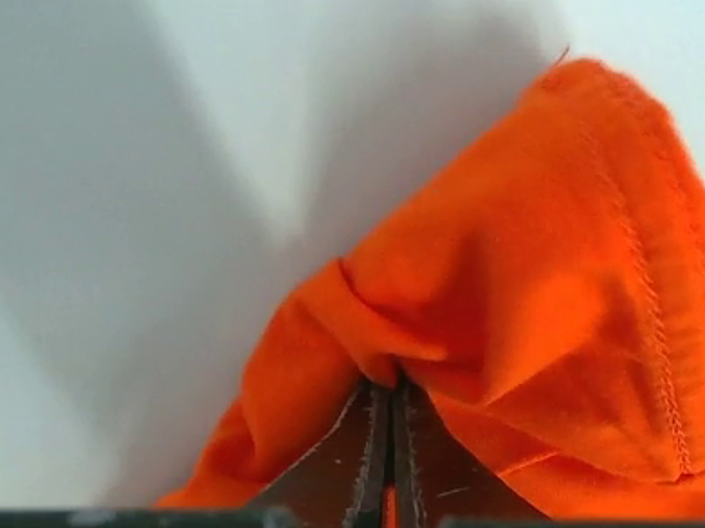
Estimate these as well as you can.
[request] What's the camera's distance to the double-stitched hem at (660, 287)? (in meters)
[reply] 0.119 metres
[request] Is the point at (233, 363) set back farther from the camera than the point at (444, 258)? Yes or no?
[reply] yes
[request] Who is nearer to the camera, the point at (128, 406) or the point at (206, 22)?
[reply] the point at (206, 22)
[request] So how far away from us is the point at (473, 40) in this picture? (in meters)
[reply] 0.138 metres
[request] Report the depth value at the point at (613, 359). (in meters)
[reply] 0.126 metres
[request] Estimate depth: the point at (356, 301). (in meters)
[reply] 0.127 metres
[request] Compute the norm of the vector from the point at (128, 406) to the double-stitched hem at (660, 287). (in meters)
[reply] 0.108 metres
